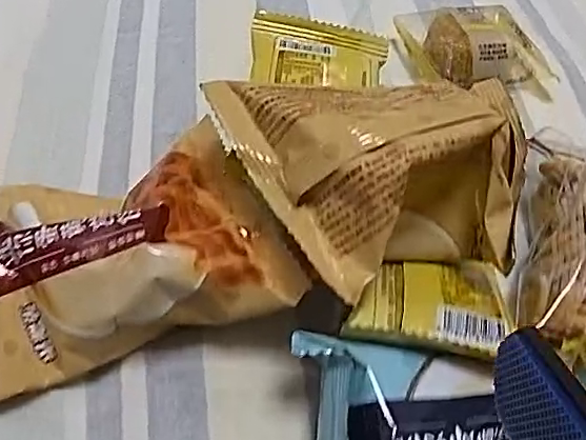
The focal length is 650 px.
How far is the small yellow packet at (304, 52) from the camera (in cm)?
25.0
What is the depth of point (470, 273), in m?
0.196
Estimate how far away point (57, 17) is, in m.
0.320
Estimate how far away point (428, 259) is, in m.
0.199
